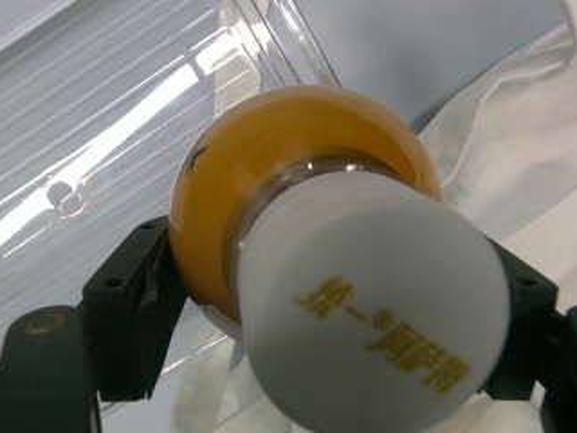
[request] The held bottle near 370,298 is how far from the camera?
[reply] About 2.0 in from the camera.
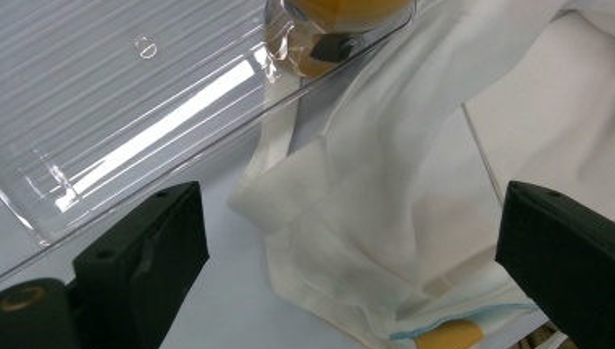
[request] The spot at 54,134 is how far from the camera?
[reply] About 8.8 in from the camera.
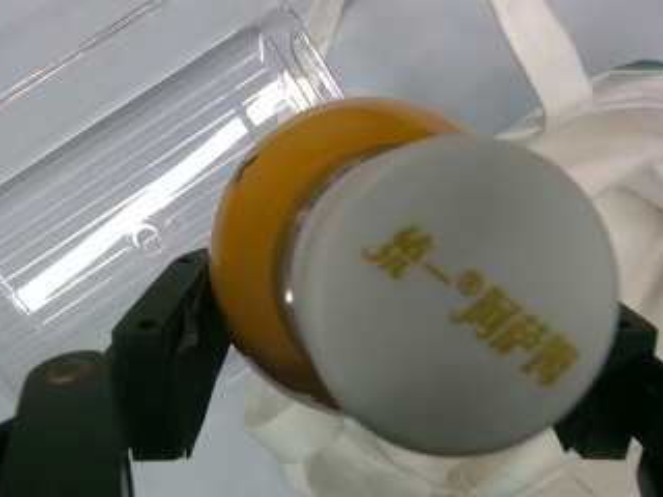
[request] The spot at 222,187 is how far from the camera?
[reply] About 10.6 in from the camera.
